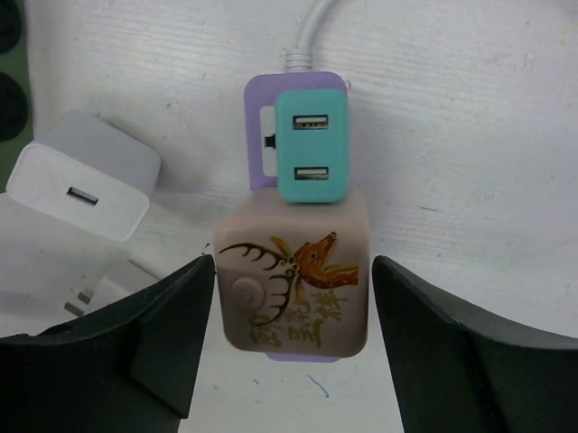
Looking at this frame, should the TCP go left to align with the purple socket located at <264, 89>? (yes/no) Yes.
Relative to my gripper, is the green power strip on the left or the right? Left.
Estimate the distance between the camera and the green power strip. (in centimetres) 19.4 cm.
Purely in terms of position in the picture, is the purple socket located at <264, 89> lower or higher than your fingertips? Higher.
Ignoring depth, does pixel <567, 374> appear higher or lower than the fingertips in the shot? Lower.
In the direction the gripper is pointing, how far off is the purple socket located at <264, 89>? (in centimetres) 6.8 cm.
